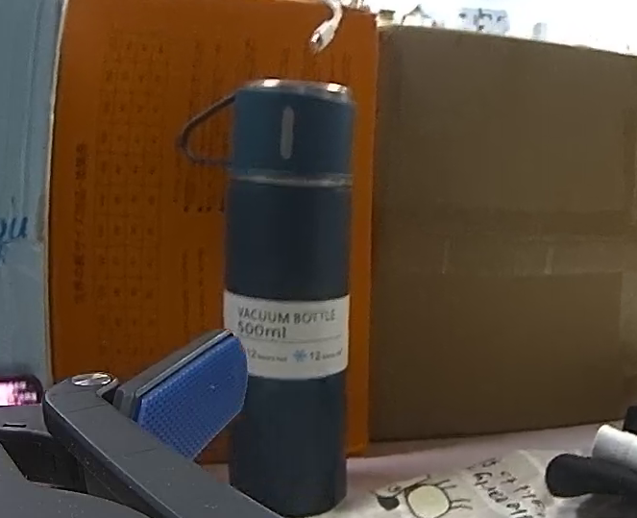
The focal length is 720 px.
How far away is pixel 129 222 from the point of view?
39.7 centimetres

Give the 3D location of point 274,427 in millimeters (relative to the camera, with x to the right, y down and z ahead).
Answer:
(-25, 85, 358)

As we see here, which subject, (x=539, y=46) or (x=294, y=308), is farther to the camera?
(x=539, y=46)

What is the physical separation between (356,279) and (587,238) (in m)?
0.169

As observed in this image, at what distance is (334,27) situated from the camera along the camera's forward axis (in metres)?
0.377

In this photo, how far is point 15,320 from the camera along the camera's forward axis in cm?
34.4

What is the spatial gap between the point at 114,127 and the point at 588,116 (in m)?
0.314

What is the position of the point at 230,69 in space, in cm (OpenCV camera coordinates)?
(-5.2, -10.4, 39.2)

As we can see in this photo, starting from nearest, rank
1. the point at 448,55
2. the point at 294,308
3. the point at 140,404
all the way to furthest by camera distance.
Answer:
the point at 140,404, the point at 294,308, the point at 448,55

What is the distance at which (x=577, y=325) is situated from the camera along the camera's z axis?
485 millimetres

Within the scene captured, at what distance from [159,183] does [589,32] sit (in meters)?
4.929

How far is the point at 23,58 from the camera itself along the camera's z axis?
33.2cm

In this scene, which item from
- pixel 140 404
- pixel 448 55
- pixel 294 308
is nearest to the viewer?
pixel 140 404

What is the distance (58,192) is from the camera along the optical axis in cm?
39.3

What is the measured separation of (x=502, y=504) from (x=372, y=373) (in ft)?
0.444

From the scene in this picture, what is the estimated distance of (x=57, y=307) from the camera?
399 millimetres

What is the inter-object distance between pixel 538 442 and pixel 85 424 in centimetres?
42.0

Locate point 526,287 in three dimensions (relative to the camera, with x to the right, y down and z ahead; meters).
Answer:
(0.141, 0.021, 0.474)

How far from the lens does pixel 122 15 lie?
379 millimetres

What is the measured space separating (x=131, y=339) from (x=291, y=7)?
0.210 m

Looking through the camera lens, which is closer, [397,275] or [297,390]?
[297,390]

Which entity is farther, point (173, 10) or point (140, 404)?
point (173, 10)

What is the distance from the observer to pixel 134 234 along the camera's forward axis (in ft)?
1.308
